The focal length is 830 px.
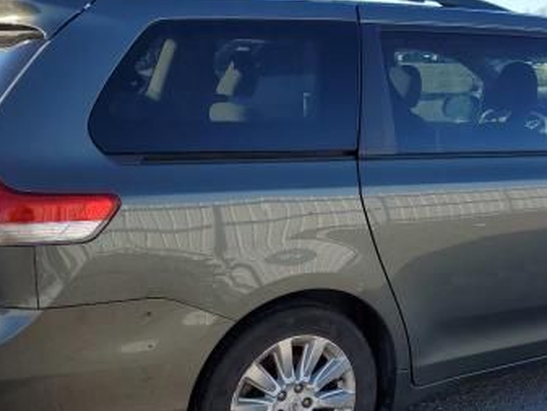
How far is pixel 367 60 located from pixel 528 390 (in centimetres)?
198

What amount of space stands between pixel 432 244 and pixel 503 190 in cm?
45

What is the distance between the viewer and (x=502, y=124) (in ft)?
11.9

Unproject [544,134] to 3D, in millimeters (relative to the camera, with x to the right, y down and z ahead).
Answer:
(1233, -327, 3712)

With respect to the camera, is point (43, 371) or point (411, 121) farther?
point (411, 121)

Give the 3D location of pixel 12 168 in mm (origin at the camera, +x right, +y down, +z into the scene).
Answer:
(-789, -111, 2630)

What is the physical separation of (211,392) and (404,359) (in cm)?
85

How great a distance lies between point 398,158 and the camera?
3289 mm

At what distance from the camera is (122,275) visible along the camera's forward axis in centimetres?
271

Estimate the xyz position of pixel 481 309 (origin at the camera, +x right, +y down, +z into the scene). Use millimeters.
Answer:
(892, 445, 3497)

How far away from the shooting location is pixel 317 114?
3166mm

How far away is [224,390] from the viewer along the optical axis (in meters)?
2.96

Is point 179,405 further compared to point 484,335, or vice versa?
point 484,335

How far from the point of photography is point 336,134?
3.19m

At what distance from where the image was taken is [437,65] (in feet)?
11.5

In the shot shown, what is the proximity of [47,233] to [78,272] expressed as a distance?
0.50 ft

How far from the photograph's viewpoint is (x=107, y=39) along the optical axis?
2.85 metres

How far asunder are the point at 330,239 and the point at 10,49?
4.18ft

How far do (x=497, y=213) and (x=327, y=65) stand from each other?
3.14 feet

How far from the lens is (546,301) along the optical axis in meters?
3.69
